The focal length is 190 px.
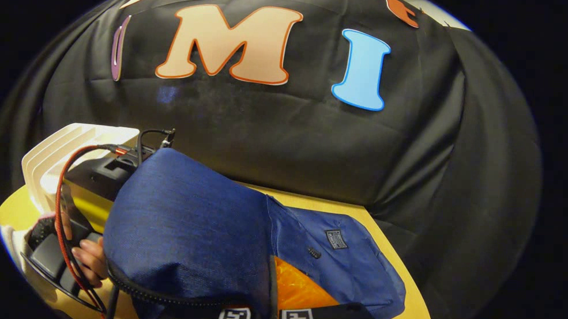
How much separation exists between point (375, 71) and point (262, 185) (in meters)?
0.536

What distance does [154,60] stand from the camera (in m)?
0.381

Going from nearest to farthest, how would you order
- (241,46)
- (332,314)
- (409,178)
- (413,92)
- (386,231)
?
1. (332,314)
2. (241,46)
3. (413,92)
4. (409,178)
5. (386,231)

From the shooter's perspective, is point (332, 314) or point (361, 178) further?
point (361, 178)

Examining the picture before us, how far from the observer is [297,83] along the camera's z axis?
1.520 feet

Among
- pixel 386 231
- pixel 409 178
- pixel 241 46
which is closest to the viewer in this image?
pixel 241 46

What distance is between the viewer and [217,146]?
19.88 inches

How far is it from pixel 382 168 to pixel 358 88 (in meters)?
0.295

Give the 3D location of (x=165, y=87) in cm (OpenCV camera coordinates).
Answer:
(-33.7, -25.6, 42.5)

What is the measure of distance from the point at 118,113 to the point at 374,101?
835 mm

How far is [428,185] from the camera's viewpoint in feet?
1.931

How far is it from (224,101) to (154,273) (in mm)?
481

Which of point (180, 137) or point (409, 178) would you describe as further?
point (409, 178)

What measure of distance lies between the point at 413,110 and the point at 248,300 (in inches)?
27.00

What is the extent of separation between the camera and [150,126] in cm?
46.6

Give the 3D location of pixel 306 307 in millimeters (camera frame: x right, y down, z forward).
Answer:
(16, 96, 75)

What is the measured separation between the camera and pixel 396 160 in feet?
1.792

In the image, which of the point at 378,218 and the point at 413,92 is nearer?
the point at 413,92

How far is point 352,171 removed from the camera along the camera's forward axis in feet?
1.807

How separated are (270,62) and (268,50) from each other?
0.040 metres

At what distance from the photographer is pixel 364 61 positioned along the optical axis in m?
0.446

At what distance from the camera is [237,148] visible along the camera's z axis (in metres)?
0.511

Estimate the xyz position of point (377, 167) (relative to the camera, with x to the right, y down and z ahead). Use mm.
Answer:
(307, 21, 551)
